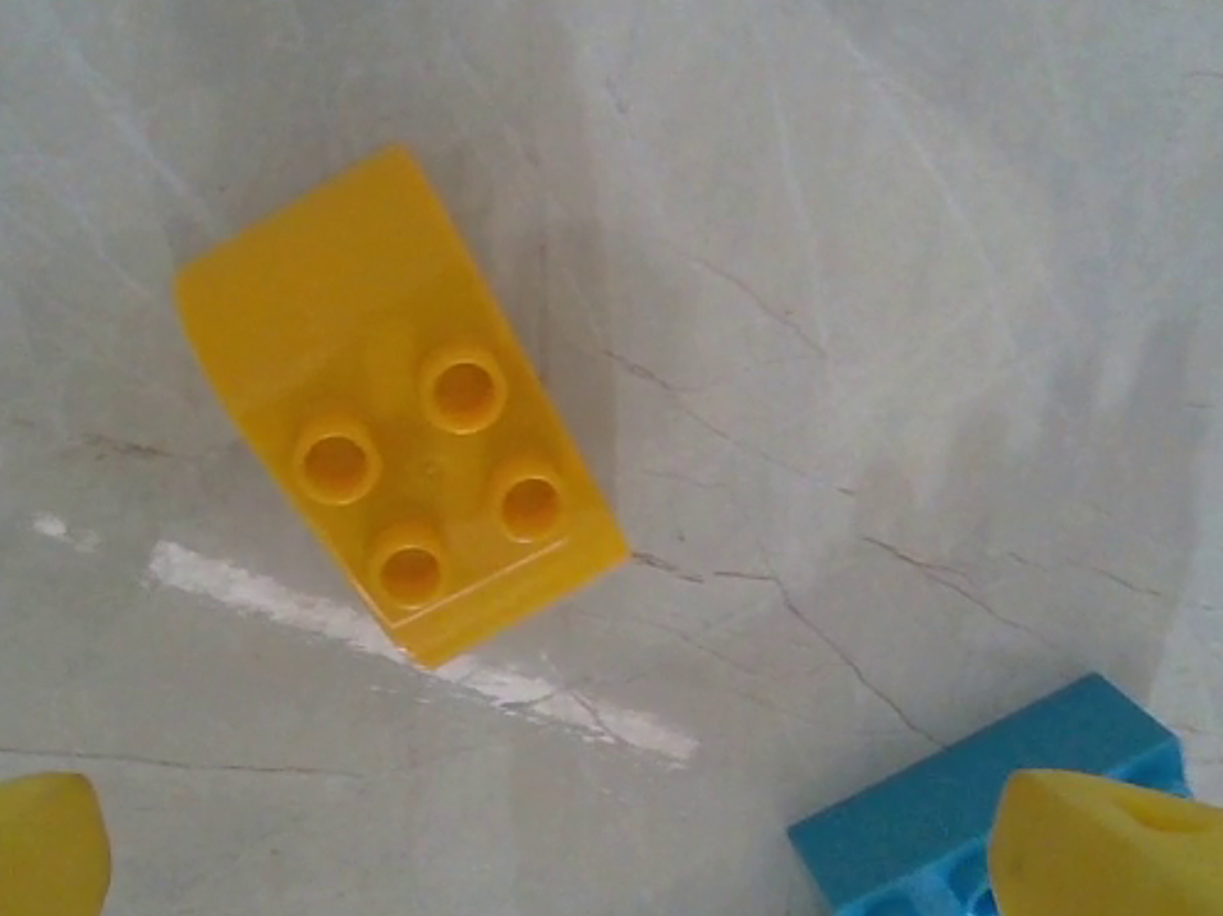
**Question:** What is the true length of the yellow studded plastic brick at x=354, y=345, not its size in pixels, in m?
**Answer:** Approximately 0.058 meters.

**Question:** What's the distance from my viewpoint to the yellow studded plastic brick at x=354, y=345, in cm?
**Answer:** Approximately 10.5 centimeters.

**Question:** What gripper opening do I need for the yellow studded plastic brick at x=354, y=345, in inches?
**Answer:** Approximately 1.2 inches.

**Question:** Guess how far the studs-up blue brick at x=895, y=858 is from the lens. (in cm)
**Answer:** Approximately 15.8 centimeters.

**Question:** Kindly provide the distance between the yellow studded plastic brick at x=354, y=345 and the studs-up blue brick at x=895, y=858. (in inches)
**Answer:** Approximately 4.9 inches.

